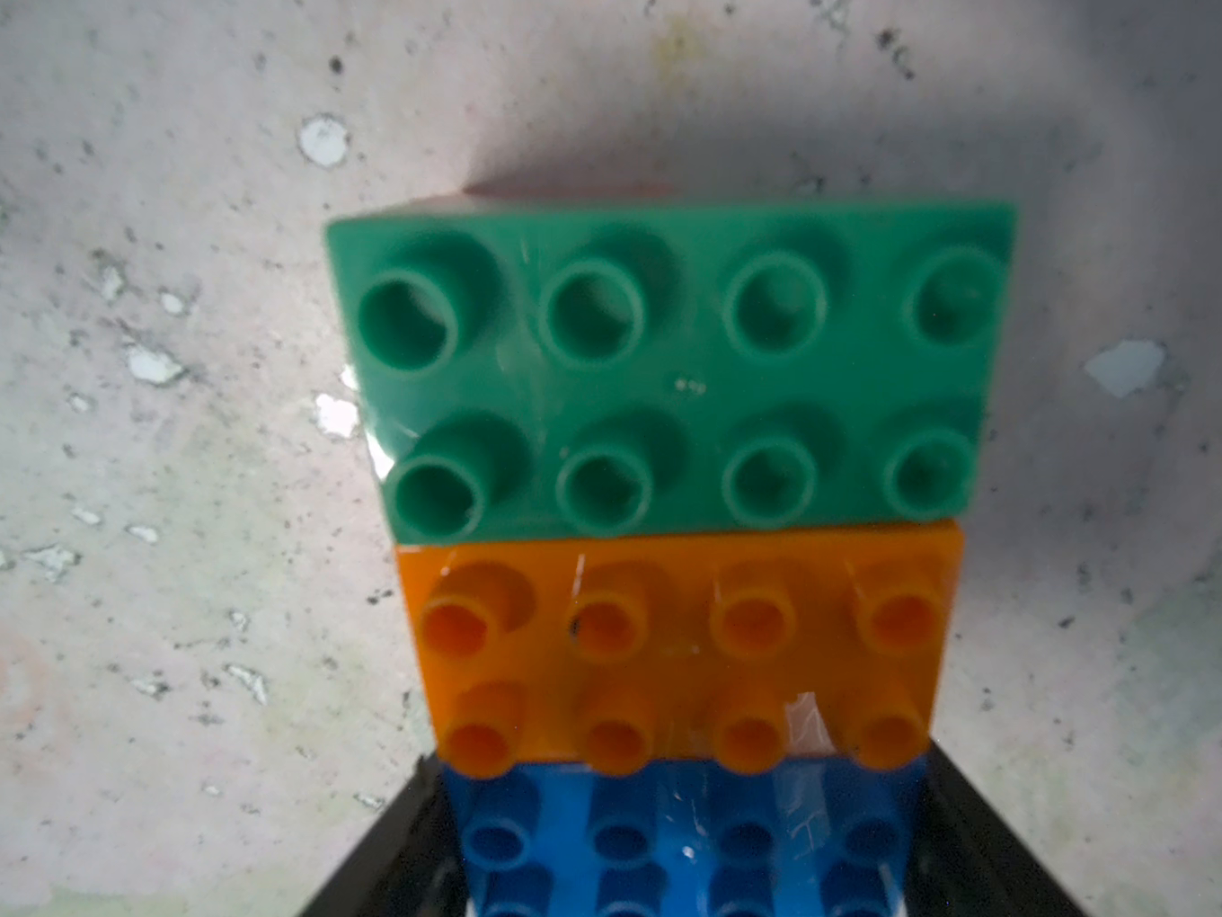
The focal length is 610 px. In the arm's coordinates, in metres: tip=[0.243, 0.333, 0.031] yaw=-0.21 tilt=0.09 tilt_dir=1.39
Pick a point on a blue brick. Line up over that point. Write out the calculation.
Blue brick: at (685, 842)
Spot straight below the gripper: (670, 753)
Error right in the picture ≈ 0.001 m
Error up in the picture ≈ -0.001 m
Picture right, in the arm's axes = (cos(yaw), sin(yaw)) = (cos(-0.21), sin(-0.21)) = (0.978, -0.208)
Picture up, in the arm's axes = (-sin(yaw), cos(yaw)) = (0.208, 0.978)
Move = error right × picture right + error up × picture up = 0.001 × (0.978, -0.208) + (-0.001) × (0.208, 0.978) = (0.001, -0.001) m
Goal = tip + move = (0.243, 0.333) + (0.001, -0.001) = (0.244, 0.332) m
Distance to move = √(0.001² + (-0.001)²) = 0.001 m
Lined up before moving (within 0.02 m)? 0.001 < 0.02, so yes
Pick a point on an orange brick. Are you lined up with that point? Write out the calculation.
Orange brick: at (678, 646)
Spot straight below the gripper: (670, 753)
Error right in the picture ≈ 0.001 m
Error up in the picture ≈ 0.031 m
Picture right, in the arm's axes = (cos(yaw), sin(yaw)) = (cos(-0.21), sin(-0.21)) = (0.978, -0.208)
Picture up, in the arm's axes = (-sin(yaw), cos(yaw)) = (0.208, 0.978)
Move = error right × picture right + error up × picture up = 0.001 × (0.978, -0.208) + 0.031 × (0.208, 0.978) = (0.007, 0.030) m
Goal = tip + move = (0.243, 0.333) + (0.007, 0.030) = (0.250, 0.363) m
Distance to move = √(0.007² + 0.030²) = 0.031 m
Lined up (within 0.02 m)? 0.031 ≥ 0.02, so no
